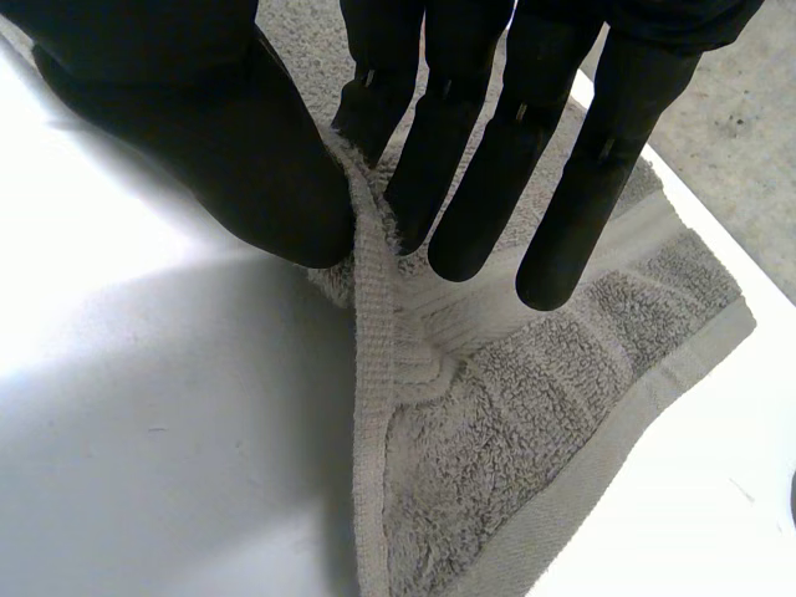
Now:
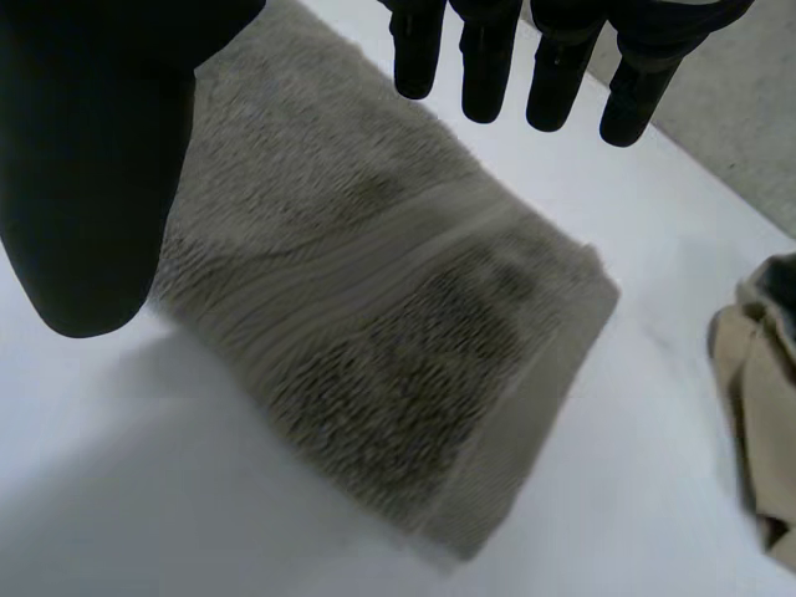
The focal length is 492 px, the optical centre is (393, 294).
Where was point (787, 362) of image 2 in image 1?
out of view
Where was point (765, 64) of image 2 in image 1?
out of view
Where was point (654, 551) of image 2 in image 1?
out of view
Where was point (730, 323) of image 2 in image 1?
out of view
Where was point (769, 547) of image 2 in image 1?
out of view
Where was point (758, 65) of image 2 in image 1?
out of view
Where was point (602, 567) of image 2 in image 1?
out of view
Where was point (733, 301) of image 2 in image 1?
out of view
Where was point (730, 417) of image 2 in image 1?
out of view
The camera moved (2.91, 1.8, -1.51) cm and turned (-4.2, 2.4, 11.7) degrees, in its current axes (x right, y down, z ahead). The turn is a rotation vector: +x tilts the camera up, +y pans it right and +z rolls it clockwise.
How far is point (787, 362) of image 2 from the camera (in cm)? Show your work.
Match in image 1: out of view, so can't triangulate
Depth ≈ 24.3 cm
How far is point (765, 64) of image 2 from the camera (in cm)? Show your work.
Match in image 1: out of view, so can't triangulate
Depth ≈ 48.5 cm
